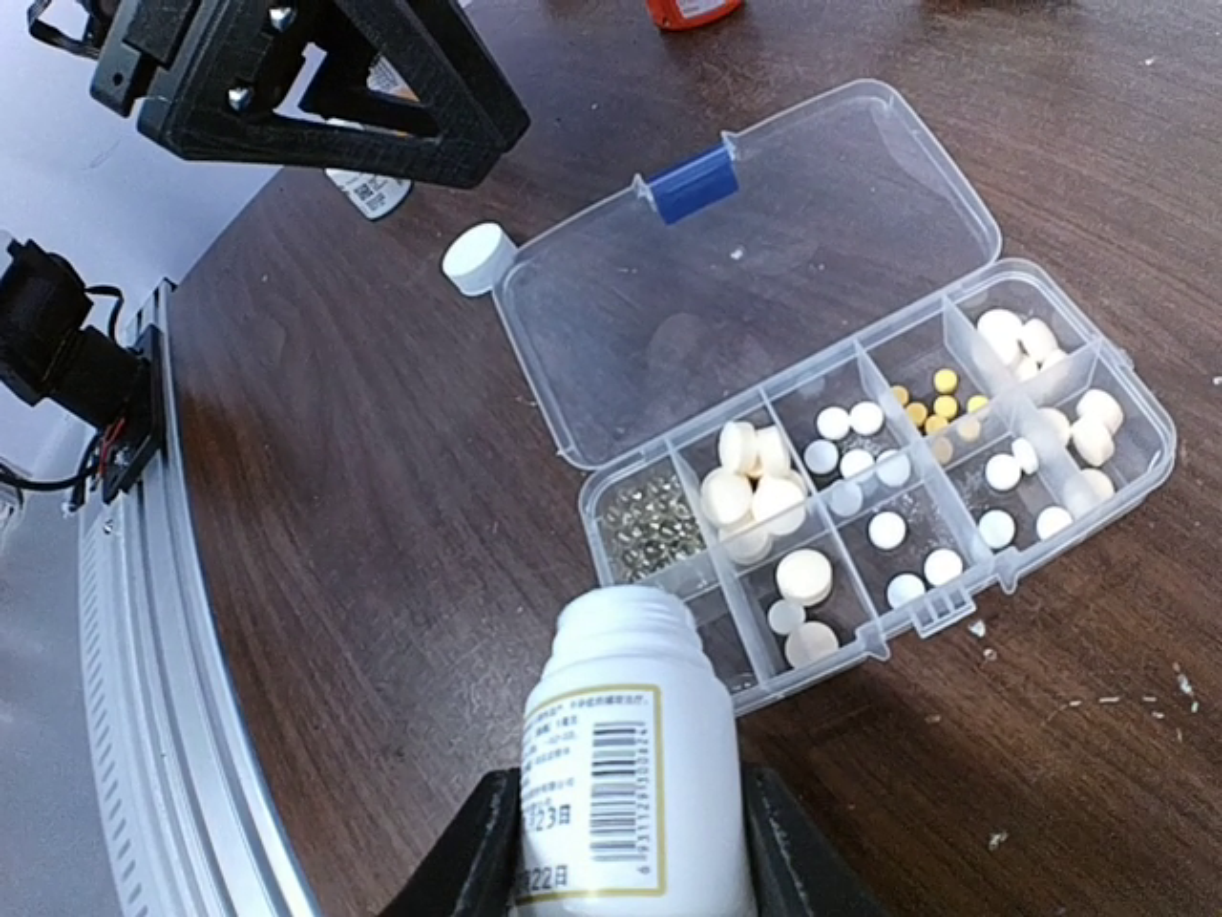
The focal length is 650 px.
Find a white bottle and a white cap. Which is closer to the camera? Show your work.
White bottle: at (631, 744), depth ≈ 7.7 cm
White cap: at (482, 253), depth ≈ 23.9 cm
Comparison: 7.7 < 23.9
Answer: white bottle
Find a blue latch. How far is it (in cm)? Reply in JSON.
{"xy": [697, 182], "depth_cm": 16.9}
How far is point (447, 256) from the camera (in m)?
0.248
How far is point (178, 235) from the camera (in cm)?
52.1
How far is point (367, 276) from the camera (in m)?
0.300
